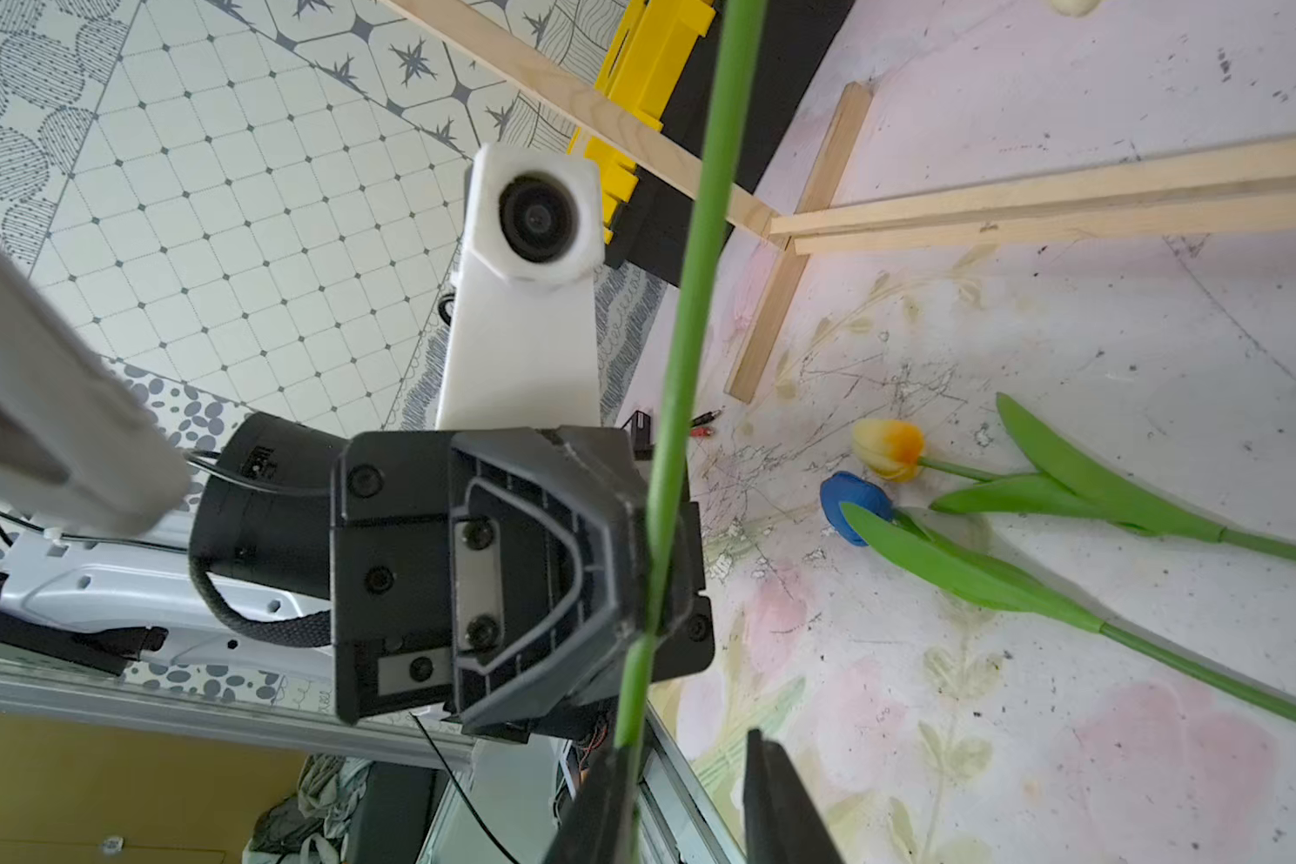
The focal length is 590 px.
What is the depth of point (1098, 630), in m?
0.230
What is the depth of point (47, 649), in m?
0.317
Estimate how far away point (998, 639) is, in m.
0.270
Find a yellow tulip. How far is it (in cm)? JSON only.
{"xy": [888, 448], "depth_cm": 32.5}
